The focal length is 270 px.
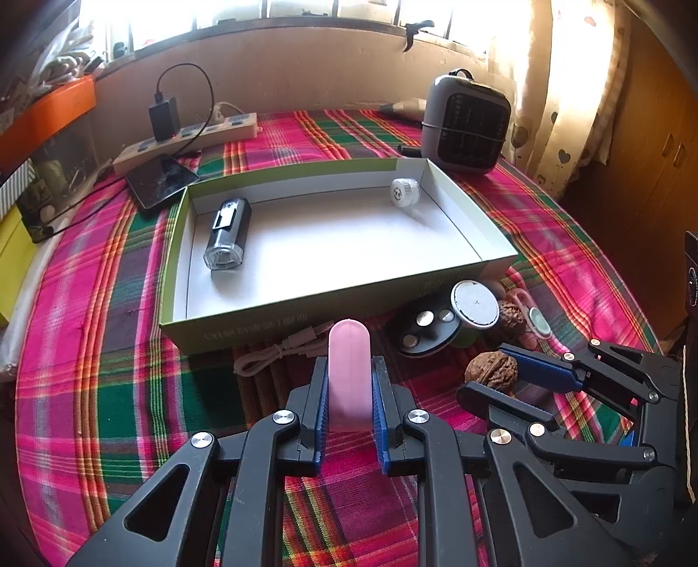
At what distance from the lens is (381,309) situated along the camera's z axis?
0.542 ft

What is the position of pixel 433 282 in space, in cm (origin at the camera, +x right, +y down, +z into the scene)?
(5.2, -0.9, 16.0)

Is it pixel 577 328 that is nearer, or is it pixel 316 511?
pixel 316 511

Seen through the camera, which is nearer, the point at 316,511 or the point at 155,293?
the point at 316,511

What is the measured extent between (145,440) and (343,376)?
0.417 feet

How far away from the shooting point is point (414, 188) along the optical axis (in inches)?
8.92

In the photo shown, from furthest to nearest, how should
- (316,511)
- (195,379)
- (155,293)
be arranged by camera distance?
(155,293) → (195,379) → (316,511)

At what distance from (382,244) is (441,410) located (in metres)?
0.13

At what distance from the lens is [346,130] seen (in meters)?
0.38

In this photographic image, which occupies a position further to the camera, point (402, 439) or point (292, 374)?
point (292, 374)

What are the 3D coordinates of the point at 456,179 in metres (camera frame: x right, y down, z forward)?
(0.140, -0.152, 0.305)

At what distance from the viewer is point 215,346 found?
0.14m

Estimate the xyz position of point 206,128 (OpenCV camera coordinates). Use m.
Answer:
(-0.219, -0.259, 0.313)

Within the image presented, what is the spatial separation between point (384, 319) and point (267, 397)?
8.7 cm

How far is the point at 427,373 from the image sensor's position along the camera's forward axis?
0.15 metres

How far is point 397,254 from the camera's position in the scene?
206 millimetres

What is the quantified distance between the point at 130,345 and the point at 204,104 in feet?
1.63

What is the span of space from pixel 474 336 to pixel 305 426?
0.13 meters

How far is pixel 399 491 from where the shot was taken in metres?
0.11

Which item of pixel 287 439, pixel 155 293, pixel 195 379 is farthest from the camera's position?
pixel 155 293

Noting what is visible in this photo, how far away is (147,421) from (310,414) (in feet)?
0.38

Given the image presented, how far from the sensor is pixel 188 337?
4.94 inches

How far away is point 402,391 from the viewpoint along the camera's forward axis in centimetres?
9.5
